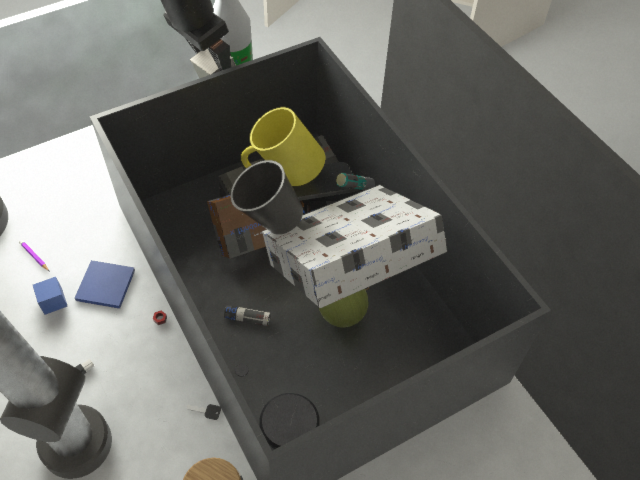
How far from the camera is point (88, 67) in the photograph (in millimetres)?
1509

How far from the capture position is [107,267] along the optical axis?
1187mm

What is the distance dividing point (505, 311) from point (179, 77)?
0.99 metres

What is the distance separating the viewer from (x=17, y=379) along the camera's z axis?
795mm

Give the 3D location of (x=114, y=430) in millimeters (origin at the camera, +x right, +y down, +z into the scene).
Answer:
(-295, 274, 1037)

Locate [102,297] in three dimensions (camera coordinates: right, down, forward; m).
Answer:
(-0.348, 0.092, 1.154)

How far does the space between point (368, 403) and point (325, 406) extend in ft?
0.78

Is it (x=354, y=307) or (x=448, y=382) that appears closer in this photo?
(x=448, y=382)

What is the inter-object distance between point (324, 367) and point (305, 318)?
9.0 centimetres

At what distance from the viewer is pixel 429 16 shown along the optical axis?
4.871 feet

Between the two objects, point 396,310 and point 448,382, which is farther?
point 396,310

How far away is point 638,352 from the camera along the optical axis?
133.3cm

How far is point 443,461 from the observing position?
40.21 inches

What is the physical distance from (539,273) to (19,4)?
211.0 centimetres

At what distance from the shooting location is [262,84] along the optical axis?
1.22 m

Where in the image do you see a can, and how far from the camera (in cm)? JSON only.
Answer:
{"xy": [287, 418], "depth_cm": 101.4}

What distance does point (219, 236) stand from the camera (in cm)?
115.9

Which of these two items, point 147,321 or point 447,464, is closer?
point 447,464

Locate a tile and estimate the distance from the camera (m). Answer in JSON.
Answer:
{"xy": [105, 284], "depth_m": 1.168}
